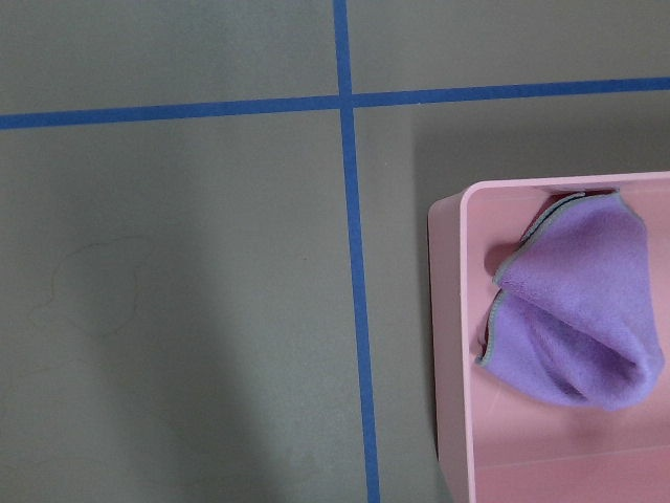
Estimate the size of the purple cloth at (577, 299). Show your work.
Actual size ~ 16.4 cm
Endpoints: (565, 405), (589, 196)
Apparent size = sqrt((589 - 565)**2 + (405 - 196)**2) = 210 px
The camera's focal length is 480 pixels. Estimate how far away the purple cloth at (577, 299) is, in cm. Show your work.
Depth = focal length * actual size / apparent size = 480 * 16.4 / 210 = 37.5 cm
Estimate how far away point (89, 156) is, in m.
0.355
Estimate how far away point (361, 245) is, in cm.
37.8
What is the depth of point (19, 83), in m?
0.346
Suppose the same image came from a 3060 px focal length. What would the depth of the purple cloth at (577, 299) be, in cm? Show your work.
Depth = focal length * actual size / apparent size = 3060 * 16.4 / 210 = 239.0 cm
